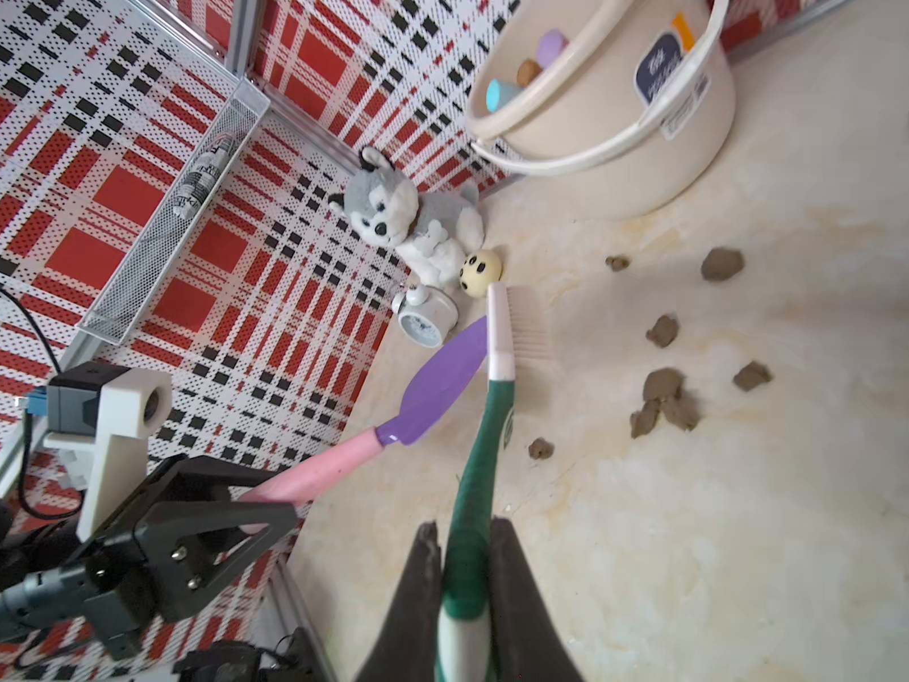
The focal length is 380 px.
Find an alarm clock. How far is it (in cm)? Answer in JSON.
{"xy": [425, 311], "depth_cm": 54.3}
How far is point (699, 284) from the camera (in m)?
0.32
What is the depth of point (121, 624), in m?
0.21
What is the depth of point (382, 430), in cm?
25.2
